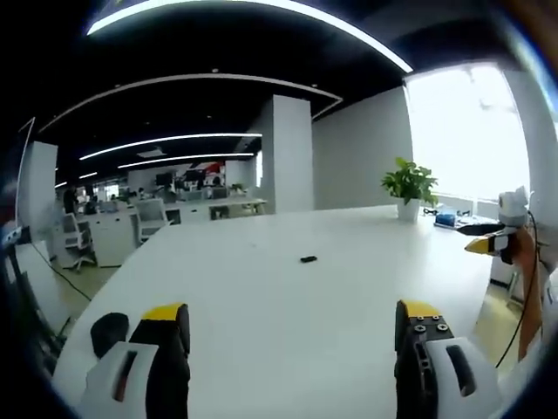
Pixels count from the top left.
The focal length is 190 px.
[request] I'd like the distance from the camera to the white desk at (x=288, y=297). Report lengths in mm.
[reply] around 316mm
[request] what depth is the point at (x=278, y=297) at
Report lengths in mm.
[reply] around 317mm
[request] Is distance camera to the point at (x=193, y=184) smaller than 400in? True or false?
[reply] true
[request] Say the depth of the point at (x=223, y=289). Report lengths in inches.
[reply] around 13.2in
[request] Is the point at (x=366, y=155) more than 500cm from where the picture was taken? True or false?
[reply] false
